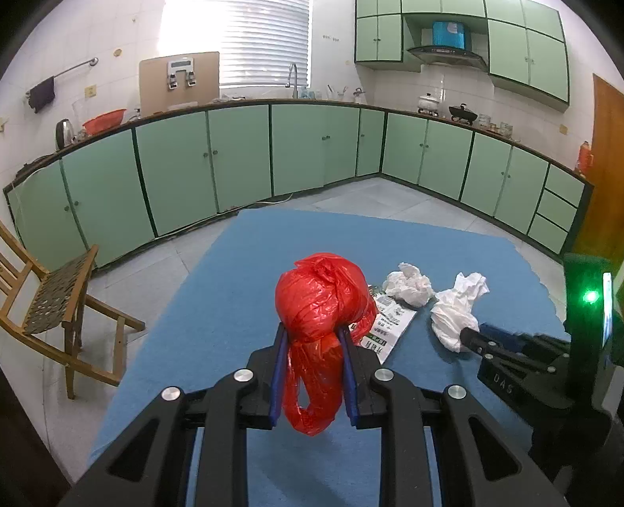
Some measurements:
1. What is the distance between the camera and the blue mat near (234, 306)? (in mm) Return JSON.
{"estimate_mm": 252}
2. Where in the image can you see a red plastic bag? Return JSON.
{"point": [321, 298]}
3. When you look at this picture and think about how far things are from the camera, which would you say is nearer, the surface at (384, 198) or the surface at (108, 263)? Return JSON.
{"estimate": "surface at (108, 263)"}
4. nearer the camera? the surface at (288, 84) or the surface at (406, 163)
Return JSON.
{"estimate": "surface at (288, 84)"}
